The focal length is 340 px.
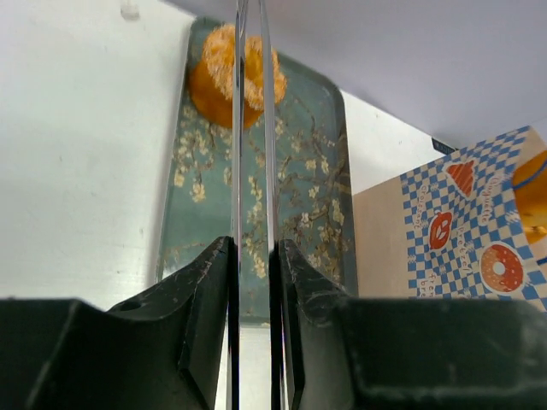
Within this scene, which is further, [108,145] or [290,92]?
[290,92]

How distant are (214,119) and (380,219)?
29.4 cm

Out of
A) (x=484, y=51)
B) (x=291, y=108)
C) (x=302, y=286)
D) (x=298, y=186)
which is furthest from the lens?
(x=484, y=51)

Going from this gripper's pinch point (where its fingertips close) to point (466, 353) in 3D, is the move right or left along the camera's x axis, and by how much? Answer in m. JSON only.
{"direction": "right", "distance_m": 0.024}

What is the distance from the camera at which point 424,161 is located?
0.784 m

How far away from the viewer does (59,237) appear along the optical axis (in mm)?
334

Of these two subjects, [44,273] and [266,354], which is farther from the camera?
[266,354]

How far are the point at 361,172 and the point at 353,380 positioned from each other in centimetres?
63.2

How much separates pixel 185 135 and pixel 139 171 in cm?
8.0

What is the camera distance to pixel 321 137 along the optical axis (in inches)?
23.24

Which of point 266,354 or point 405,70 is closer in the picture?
point 266,354

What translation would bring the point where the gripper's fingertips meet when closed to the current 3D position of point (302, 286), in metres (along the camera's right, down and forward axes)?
(0.015, 0.004, -0.060)

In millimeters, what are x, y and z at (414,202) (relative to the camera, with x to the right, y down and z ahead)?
(214, -8, 483)

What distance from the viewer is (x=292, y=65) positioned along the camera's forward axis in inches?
23.79

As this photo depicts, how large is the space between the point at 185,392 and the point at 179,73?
0.469 meters

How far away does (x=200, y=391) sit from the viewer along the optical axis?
0.085 meters

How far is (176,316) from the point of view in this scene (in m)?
0.066

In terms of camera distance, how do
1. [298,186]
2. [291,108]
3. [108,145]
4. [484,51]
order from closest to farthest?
[108,145] < [298,186] < [291,108] < [484,51]

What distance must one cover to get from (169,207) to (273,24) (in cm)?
35.9

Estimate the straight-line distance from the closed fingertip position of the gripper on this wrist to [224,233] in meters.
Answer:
0.286

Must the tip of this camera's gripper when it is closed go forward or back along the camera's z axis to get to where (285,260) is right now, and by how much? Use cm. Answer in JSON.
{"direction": "back", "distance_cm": 3.6}

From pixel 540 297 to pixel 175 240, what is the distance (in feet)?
1.205

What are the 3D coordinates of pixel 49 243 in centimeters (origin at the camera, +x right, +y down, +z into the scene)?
(-21.5, 3.4, 32.8)

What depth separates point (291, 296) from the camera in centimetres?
8.5

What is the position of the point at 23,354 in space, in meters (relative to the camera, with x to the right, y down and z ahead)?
(-0.023, 0.014, 0.031)

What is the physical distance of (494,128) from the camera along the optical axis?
0.821 m

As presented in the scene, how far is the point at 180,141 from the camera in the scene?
0.436 meters
